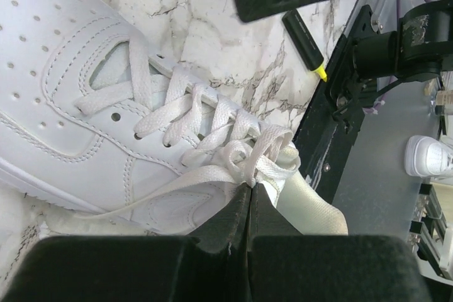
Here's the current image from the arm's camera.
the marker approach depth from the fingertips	24 centimetres.
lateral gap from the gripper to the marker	Right by 4 centimetres.
